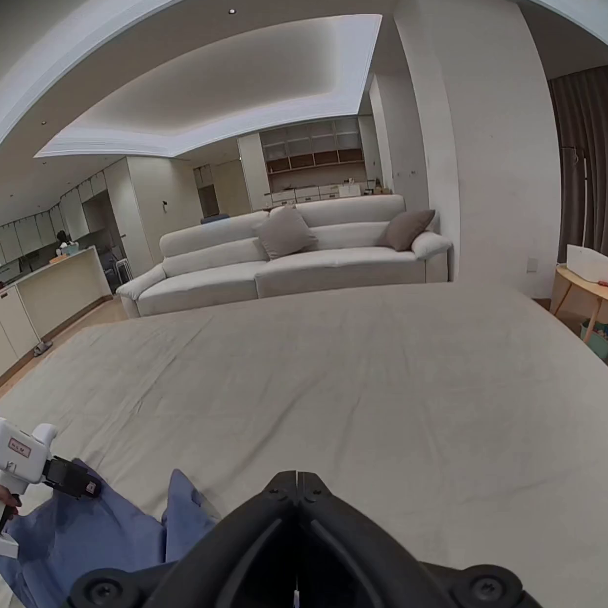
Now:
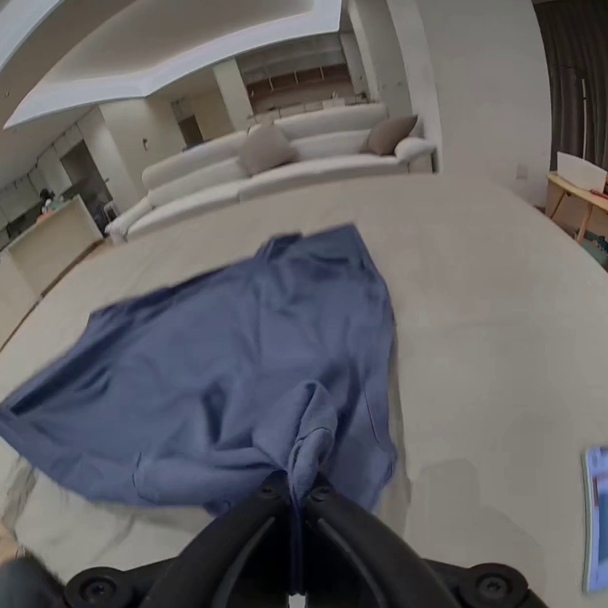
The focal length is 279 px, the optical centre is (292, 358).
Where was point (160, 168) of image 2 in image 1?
[178, 237]
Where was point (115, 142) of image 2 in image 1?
[137, 199]
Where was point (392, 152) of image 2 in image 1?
[409, 248]
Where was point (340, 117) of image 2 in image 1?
[358, 207]
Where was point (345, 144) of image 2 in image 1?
[363, 235]
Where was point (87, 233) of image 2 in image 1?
[96, 285]
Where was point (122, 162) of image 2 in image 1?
[141, 221]
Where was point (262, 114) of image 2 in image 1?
[279, 193]
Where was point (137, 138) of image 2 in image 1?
[157, 198]
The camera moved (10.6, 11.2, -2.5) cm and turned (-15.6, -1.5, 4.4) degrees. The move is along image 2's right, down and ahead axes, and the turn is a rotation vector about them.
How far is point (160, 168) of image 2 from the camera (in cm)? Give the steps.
In image 1: (178, 237)
Lens distortion: too large to triangulate
Depth by eye: about 208.7 cm
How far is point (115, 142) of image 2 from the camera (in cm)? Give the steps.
In image 1: (137, 199)
Lens distortion: too large to triangulate
Depth by eye: about 319.3 cm
